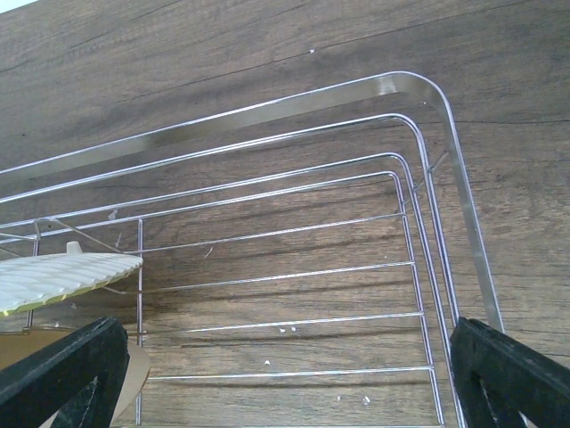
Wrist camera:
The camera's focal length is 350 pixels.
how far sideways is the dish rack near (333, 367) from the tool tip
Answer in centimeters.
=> 3.1 cm right, more or less.
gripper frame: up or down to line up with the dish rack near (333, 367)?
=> Shift down.
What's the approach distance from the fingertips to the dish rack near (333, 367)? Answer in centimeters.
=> 9.5 cm or so.
